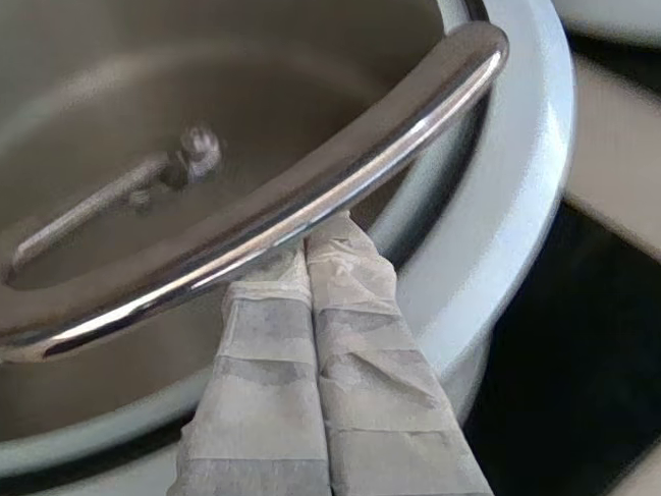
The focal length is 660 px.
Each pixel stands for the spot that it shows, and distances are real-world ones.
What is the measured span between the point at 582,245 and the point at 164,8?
27.0cm

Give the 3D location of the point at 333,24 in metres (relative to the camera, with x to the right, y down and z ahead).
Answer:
(0.000, -0.118, 0.358)

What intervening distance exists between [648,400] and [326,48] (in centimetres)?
23.4

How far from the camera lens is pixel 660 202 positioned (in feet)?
1.198

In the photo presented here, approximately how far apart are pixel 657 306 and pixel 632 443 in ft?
0.231

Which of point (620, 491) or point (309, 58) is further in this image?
point (309, 58)

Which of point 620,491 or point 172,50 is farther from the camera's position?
point 172,50

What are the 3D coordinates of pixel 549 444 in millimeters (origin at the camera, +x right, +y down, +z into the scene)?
(94, 86, 300)

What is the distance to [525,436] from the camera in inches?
11.92

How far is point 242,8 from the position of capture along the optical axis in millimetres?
383

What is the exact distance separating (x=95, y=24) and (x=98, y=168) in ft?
0.285

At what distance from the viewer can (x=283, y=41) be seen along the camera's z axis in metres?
0.384

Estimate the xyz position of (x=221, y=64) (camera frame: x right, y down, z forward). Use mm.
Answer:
(-68, -112, 403)

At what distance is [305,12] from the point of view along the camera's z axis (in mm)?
367

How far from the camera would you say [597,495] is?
288mm

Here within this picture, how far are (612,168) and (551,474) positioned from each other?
173 mm

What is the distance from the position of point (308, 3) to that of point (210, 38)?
7.2 cm

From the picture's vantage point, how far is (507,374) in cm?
31.9

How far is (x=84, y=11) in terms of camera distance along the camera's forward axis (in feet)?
1.264

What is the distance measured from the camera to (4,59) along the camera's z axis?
1.230 feet
